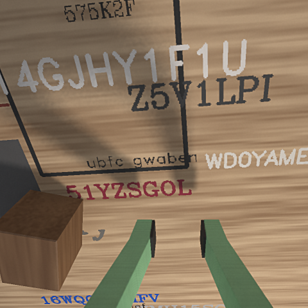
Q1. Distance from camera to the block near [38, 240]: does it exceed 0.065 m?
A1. yes

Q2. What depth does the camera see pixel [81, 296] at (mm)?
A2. The z-distance from the camera to pixel [81, 296] is 235 mm.

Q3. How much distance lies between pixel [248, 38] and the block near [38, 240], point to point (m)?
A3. From pixel [248, 38] to the block near [38, 240] it is 0.168 m.

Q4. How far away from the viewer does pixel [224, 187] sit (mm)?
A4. From the viewpoint of this photo, pixel [224, 187] is 155 mm away.

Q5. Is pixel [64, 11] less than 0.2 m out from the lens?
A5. yes

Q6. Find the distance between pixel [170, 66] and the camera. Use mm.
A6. Looking through the camera, pixel [170, 66] is about 123 mm away.

